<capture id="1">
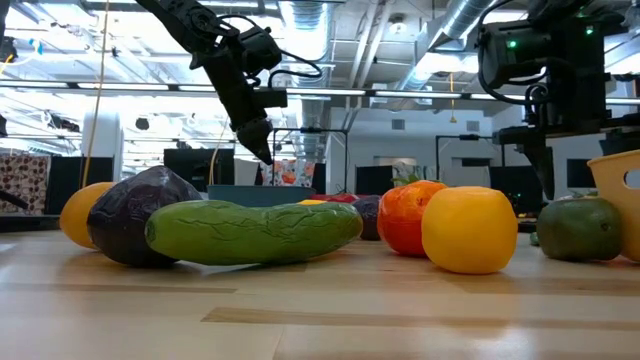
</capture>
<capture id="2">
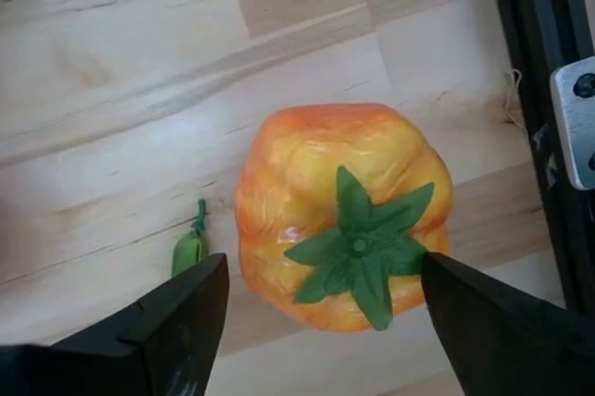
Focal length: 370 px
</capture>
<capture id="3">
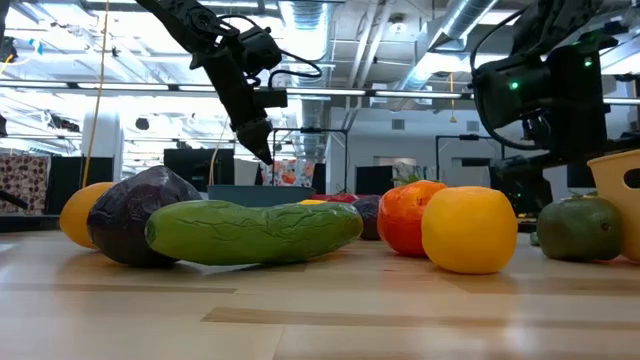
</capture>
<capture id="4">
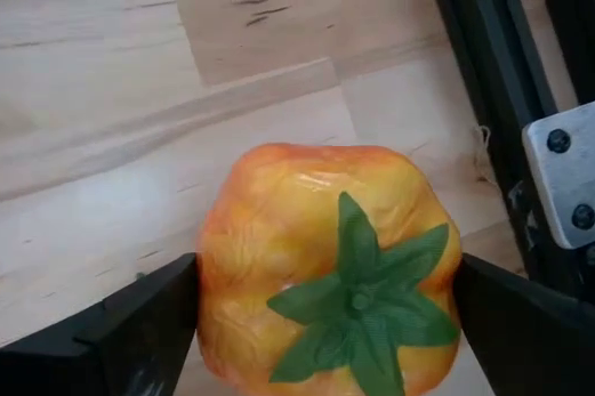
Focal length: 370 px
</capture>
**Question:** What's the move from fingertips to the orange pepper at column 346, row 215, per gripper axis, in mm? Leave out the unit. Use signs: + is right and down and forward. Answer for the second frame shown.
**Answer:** [4, -17, 0]

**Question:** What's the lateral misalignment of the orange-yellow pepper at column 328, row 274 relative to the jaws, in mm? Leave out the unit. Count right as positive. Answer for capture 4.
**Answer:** -2

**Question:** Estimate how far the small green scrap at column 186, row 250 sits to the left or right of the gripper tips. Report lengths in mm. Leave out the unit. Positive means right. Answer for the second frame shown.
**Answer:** -57

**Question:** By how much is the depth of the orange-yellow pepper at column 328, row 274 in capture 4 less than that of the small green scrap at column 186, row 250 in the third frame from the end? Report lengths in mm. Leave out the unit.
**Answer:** 75

